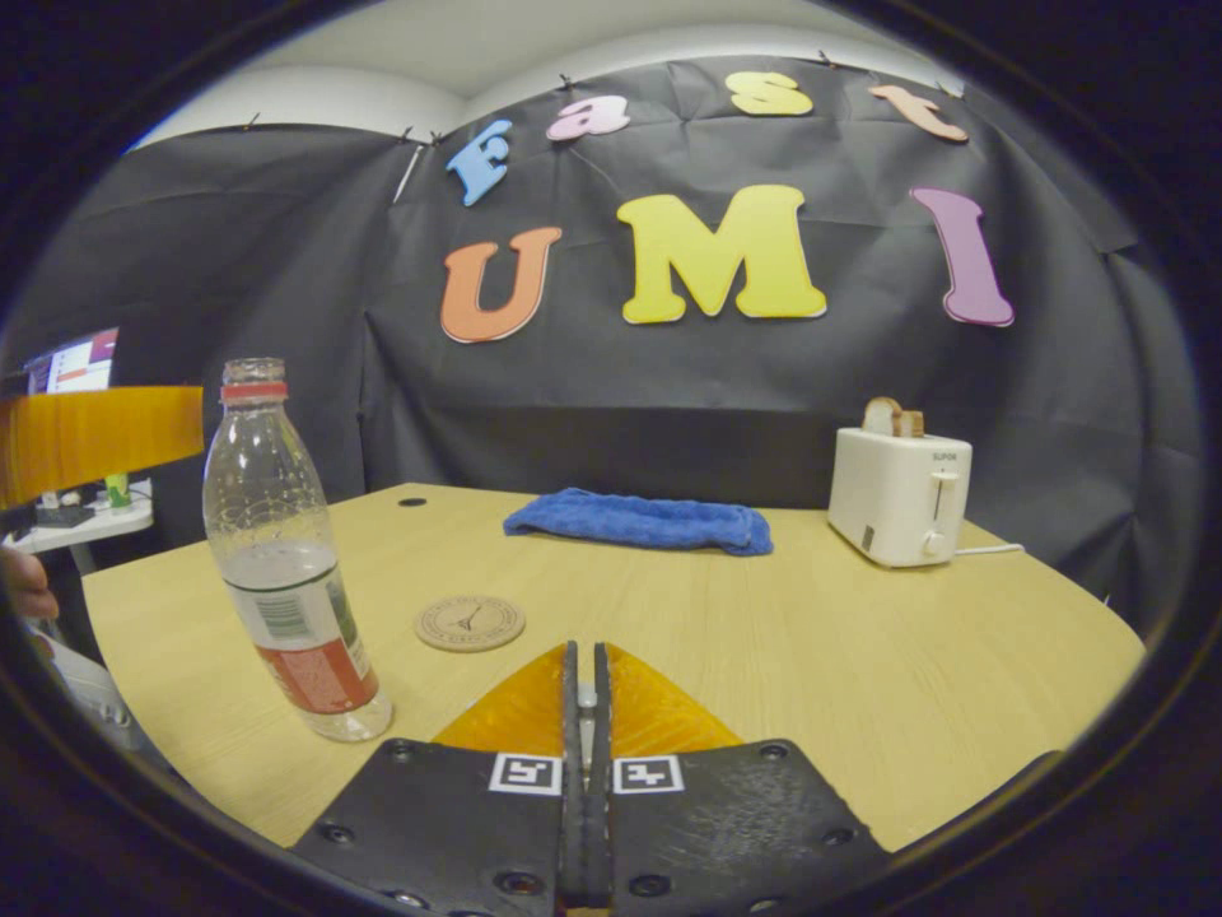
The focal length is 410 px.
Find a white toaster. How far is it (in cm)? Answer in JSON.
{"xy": [896, 504], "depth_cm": 35.5}
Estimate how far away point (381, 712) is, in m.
0.16
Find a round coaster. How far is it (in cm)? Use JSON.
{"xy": [471, 622], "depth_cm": 30.1}
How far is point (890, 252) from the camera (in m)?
0.44
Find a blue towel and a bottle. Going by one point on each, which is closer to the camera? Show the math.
Blue towel: pixel (624, 520), depth ≈ 55.1 cm
Bottle: pixel (267, 530), depth ≈ 12.9 cm
Comparison: 12.9 < 55.1
Answer: bottle
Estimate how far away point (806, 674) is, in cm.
22.0
